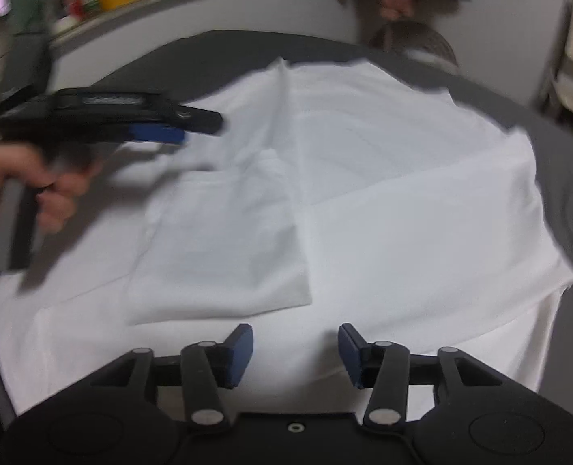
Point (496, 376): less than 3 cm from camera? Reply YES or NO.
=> NO.
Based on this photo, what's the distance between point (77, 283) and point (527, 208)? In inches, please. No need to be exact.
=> Looks like 16 in.
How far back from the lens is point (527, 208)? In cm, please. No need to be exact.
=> It's 21 cm away.
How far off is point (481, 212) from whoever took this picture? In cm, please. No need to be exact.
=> Approximately 21 cm.
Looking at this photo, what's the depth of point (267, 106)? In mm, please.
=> I'd say 315 mm.
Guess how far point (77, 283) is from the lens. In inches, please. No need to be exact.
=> It's roughly 8 in from the lens.
